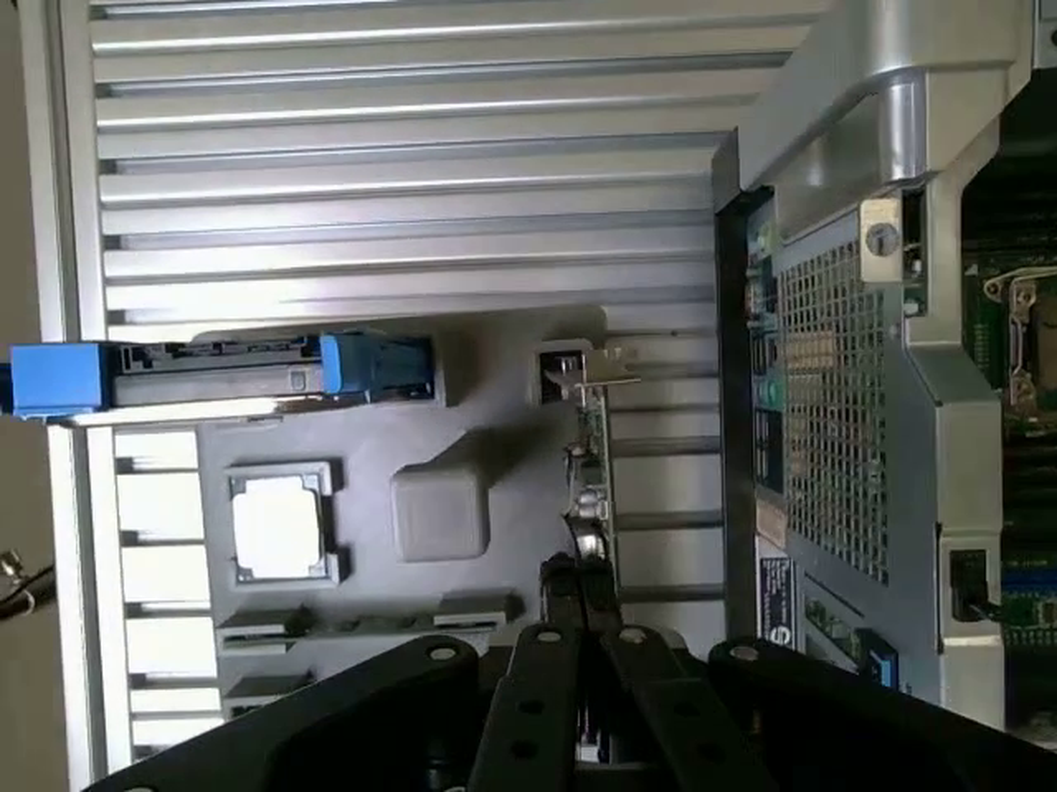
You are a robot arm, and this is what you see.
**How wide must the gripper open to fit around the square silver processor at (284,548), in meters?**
0.046m.

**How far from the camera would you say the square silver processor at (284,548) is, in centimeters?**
32.3cm.

